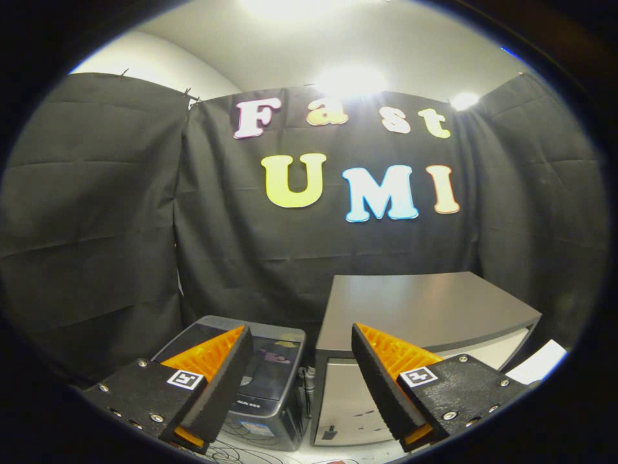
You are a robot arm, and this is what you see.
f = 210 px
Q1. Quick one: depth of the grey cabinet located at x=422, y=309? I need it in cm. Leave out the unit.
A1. 29.5

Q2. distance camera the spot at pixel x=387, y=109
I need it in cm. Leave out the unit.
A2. 99.4

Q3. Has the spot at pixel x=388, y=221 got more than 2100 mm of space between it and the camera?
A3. no

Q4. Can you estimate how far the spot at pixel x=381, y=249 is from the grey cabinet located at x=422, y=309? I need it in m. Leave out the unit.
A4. 0.706

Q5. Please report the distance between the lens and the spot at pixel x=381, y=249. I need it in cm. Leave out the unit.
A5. 98.1

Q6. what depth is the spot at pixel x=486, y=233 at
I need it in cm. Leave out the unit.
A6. 80.2

